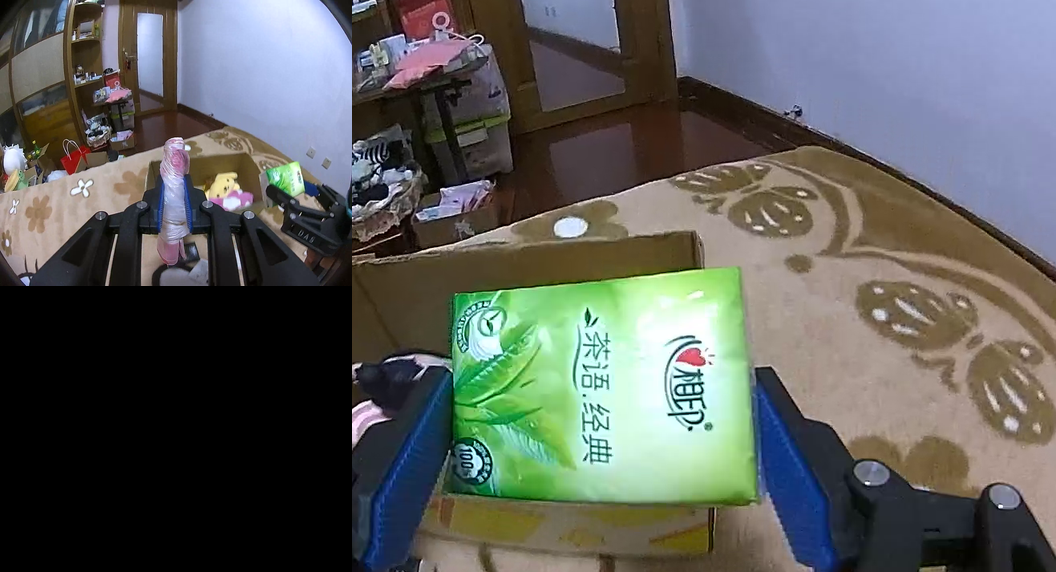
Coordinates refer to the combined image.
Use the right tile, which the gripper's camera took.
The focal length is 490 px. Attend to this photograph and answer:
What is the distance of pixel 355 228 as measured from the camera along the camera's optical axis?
42.38 inches

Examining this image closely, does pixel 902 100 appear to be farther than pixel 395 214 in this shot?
Yes

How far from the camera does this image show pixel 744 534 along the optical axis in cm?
25.2

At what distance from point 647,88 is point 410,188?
1.297 metres

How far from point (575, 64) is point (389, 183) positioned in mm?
1104

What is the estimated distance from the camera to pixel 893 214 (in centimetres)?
51.8

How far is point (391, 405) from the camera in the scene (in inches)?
9.14

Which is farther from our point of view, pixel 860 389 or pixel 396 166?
pixel 396 166

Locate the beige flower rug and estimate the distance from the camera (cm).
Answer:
(964,357), 34.3 cm

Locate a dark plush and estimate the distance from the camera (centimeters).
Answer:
(398, 376), 23.7 centimeters

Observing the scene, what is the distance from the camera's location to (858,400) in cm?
31.6

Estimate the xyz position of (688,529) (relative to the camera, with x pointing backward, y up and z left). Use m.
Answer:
(-0.214, -0.115, 0.003)

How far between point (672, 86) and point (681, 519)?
225.5 cm

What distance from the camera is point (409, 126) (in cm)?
135.0

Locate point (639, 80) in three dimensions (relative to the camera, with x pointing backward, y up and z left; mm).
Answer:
(-2110, 935, 271)

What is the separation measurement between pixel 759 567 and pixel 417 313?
0.277m

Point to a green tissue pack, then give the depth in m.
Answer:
(603, 388), 0.102 m

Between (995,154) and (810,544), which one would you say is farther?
(995,154)

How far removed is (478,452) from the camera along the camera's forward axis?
99mm

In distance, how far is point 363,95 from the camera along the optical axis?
98.3cm
